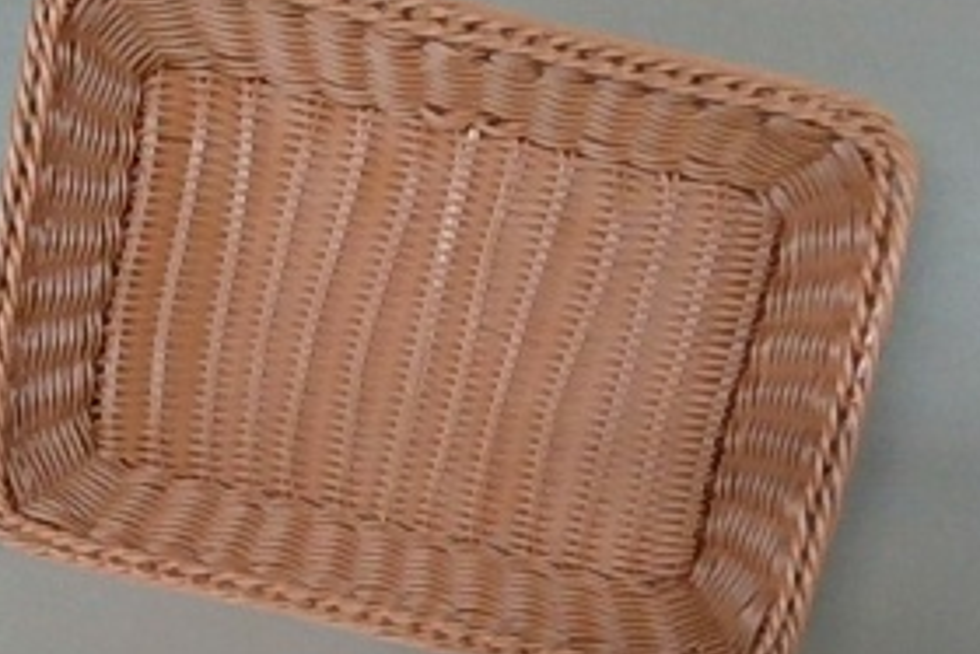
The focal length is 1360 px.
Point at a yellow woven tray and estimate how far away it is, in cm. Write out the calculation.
Position in the image: (425, 320)
Edge pixels: (1, 220), (860, 422)
Span in the image = sqrt((860 - 1)^2 + (422 - 220)^2) = 882 px
Real span ≈ 34.2 cm
Distance = focal length * real span / span in the image = 1360 * 34.2 / 882 = 52.7 cm
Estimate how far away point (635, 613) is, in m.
0.581
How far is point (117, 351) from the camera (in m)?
0.592
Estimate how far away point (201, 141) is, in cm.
57.6
